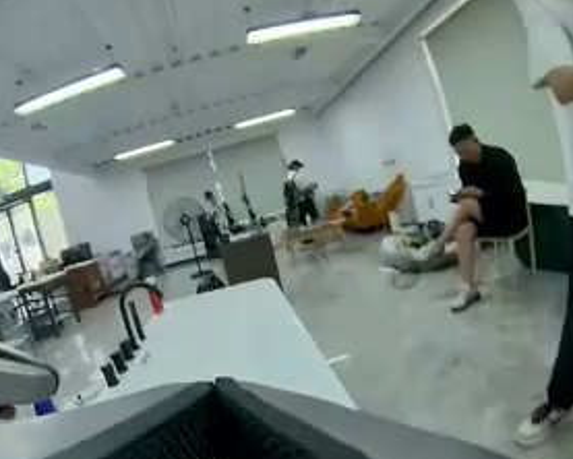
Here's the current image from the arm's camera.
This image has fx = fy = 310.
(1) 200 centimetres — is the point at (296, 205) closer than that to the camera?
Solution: no
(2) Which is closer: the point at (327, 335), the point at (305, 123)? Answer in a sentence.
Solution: The nearer one is the point at (327, 335).
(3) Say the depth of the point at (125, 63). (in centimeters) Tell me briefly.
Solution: 278 centimetres.
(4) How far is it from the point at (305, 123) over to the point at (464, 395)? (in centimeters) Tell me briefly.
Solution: Best guess: 486 centimetres.
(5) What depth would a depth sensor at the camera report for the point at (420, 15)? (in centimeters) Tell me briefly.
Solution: 348 centimetres.
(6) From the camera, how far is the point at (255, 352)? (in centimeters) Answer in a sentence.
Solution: Its depth is about 102 centimetres.
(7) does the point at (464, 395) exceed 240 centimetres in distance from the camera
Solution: no
